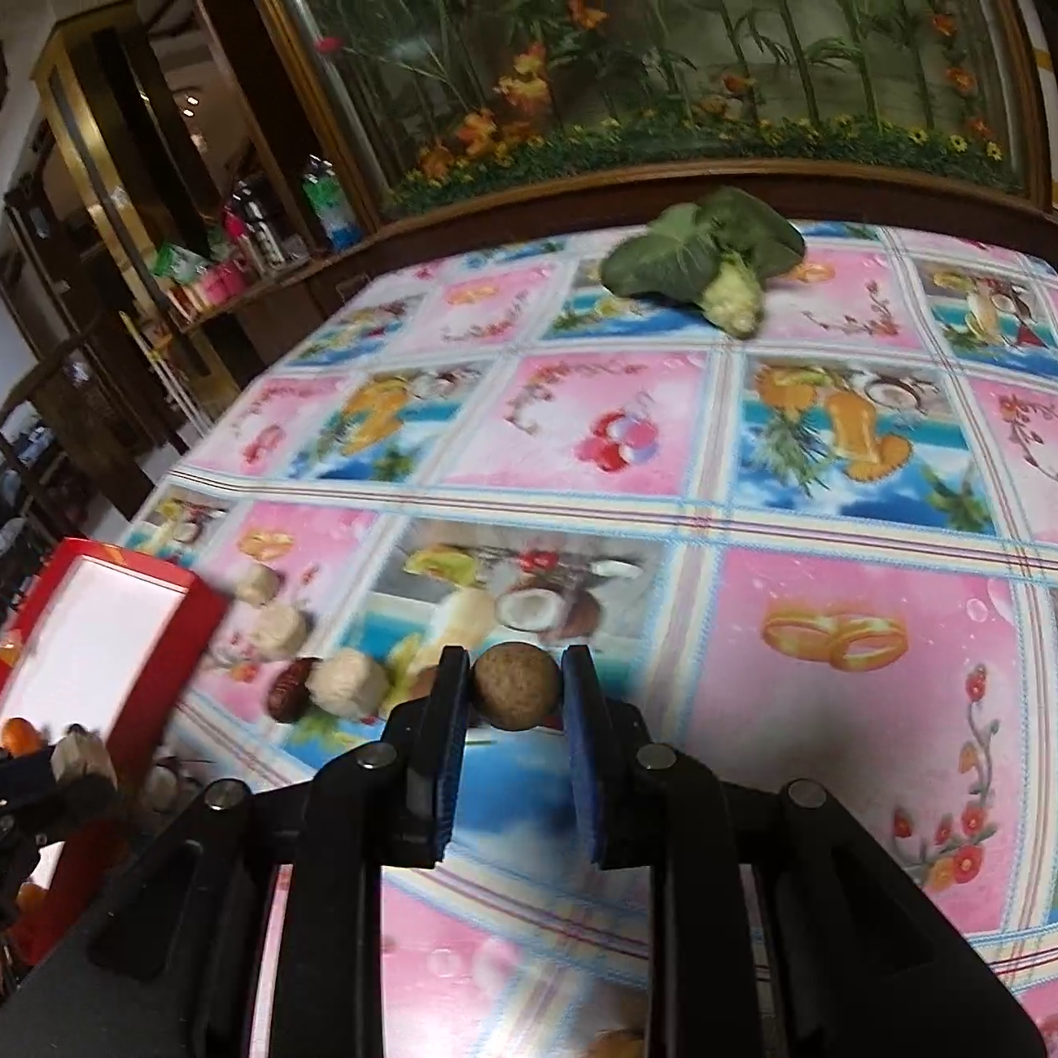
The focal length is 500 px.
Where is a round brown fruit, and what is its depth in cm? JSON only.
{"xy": [518, 686], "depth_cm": 10.4}
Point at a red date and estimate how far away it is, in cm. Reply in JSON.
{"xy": [287, 690], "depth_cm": 17.7}
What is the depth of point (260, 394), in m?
0.430
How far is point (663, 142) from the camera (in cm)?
83.5
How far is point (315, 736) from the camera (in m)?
0.174
